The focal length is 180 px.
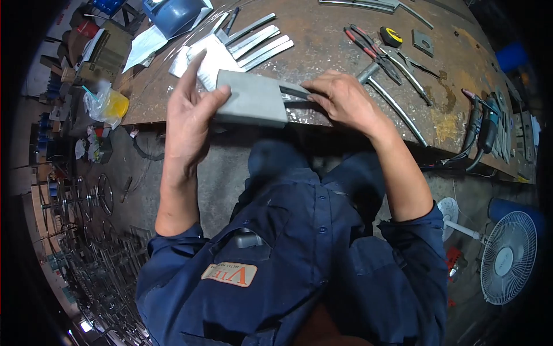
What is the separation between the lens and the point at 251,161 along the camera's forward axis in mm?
631

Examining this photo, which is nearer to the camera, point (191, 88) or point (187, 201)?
point (191, 88)

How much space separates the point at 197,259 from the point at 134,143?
161.6 centimetres

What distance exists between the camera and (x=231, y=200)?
1099 millimetres

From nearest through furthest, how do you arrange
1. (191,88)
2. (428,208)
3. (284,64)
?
(191,88)
(428,208)
(284,64)

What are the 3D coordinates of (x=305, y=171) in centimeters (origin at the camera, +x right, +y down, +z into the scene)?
(8.1, -0.3, 58.1)

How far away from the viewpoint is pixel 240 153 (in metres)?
1.069

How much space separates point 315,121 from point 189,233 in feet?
1.118

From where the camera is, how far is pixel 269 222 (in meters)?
0.282

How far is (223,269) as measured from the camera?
21.4 centimetres

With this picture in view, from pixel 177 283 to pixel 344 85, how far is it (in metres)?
0.358

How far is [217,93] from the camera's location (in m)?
0.184

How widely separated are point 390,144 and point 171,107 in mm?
312

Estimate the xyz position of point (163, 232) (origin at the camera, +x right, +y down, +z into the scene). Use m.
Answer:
(-0.223, 0.114, 0.271)

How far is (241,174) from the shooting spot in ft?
3.524

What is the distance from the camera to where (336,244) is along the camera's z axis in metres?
0.239

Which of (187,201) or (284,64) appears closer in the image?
(187,201)

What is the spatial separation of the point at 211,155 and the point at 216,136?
0.127 meters

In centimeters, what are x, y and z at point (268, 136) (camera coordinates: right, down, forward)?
(-4.5, -13.5, 65.7)

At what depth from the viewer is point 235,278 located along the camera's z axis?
19.4cm

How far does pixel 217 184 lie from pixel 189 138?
0.987 m

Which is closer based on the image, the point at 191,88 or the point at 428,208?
the point at 191,88

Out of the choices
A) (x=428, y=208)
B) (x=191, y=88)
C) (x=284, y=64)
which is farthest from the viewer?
(x=284, y=64)
